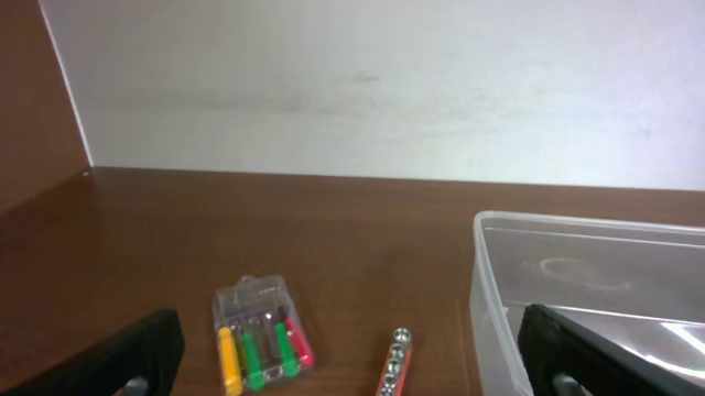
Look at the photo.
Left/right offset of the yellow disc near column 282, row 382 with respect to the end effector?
No yellow disc in this image
Do you see a screwdriver case anywhere?
Yes
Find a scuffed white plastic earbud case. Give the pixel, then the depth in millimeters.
No scuffed white plastic earbud case in this image
